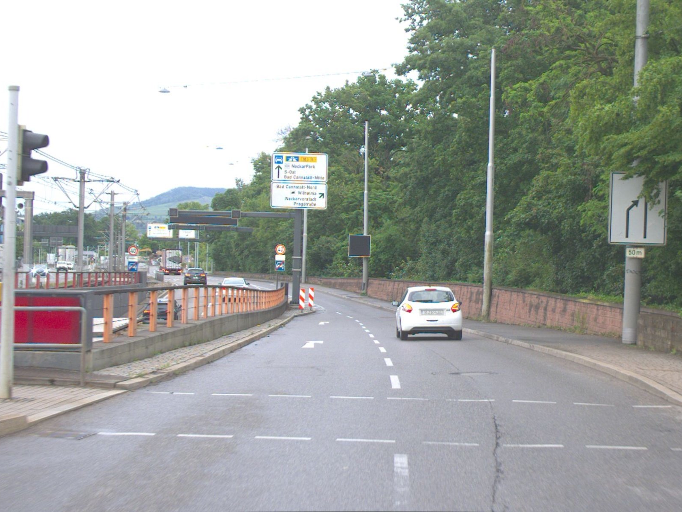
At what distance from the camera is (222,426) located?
47.5 ft

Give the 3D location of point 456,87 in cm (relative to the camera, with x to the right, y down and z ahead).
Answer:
(607, -882, 7700)

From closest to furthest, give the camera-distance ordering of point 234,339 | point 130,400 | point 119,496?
point 119,496 → point 130,400 → point 234,339

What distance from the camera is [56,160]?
15361 millimetres

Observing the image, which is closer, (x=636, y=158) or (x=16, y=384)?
(x=16, y=384)

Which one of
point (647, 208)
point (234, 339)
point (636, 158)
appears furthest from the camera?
point (234, 339)

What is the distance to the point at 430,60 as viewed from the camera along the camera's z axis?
78.6 meters

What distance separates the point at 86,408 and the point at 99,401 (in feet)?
4.07

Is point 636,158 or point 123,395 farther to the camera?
point 636,158

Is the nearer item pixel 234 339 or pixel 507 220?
pixel 234 339

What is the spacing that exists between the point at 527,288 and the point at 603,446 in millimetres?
50841

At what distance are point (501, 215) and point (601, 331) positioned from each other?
101 ft

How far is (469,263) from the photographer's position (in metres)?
76.9

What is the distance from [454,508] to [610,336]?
32169mm

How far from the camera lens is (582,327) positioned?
149ft

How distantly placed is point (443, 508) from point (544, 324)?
44.3 m

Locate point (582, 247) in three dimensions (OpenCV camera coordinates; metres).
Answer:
(7.68, -0.26, 46.43)

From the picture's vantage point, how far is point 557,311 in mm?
54557

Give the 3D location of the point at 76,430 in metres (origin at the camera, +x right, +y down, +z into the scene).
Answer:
(-2.47, 1.62, 13.63)

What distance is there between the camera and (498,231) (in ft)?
236

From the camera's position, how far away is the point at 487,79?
7828 cm

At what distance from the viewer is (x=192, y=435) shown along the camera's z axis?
13.5 m

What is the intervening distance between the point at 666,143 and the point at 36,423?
699 inches
